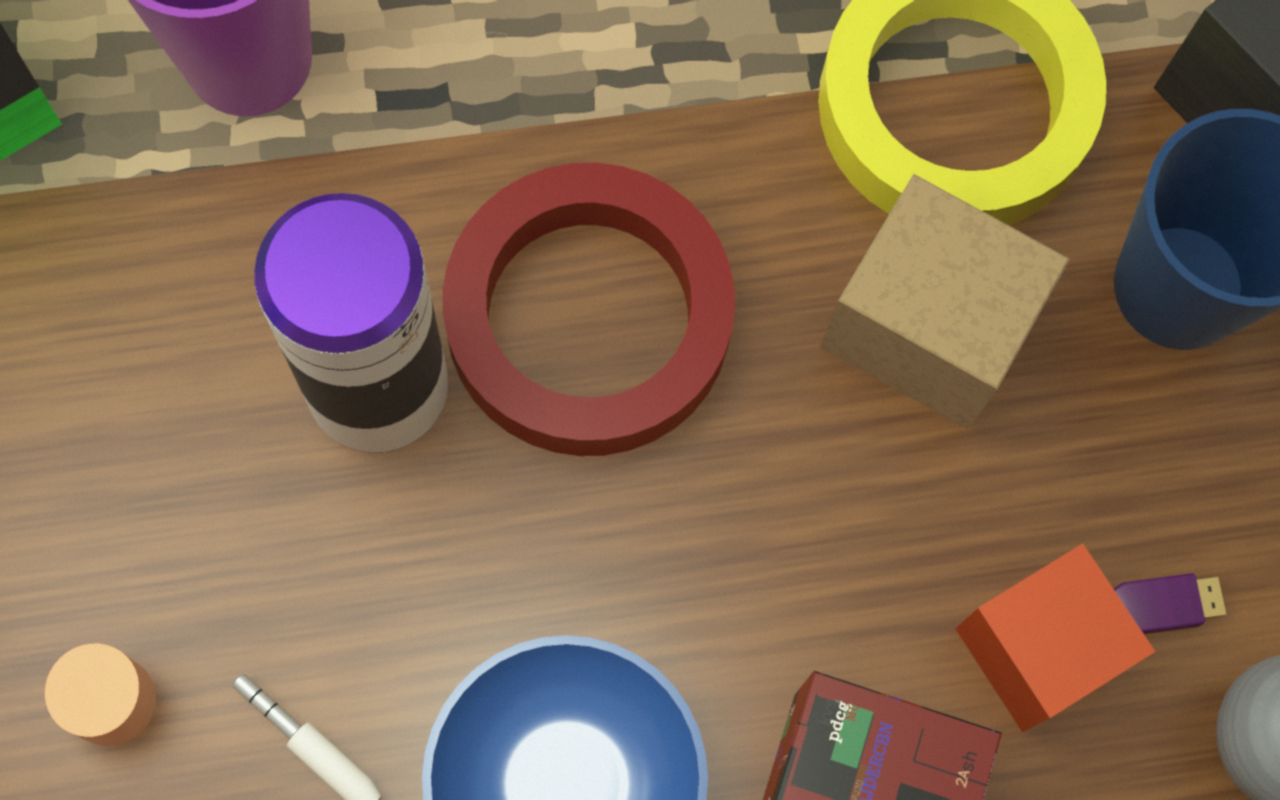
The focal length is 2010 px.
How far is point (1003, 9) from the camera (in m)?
0.788
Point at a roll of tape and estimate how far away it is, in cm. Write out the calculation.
Position in the image: (586, 205)
Edge pixels: (588, 163), (588, 455)
Span in the image = 455 − 163 = 292 px
Physical span ≈ 11.1 cm
Depth = focal length × physical span ÷ span in the image = 2010 × 11.1 ÷ 292 = 76.4 cm
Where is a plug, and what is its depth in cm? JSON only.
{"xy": [311, 746], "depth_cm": 70.7}
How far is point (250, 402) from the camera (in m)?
0.752
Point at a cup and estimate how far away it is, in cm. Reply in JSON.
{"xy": [1206, 232], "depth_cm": 77.6}
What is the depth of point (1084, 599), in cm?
69.6
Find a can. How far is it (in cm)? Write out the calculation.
Position in the image: (354, 319)
Edge pixels: (284, 355), (429, 289)
Span in the image = √((429 − 284)² + (355 − 289)²) = 159 px
Physical span ≈ 5.3 cm
Depth = focal length × physical span ÷ span in the image = 2010 × 5.3 ÷ 159 = 67.0 cm
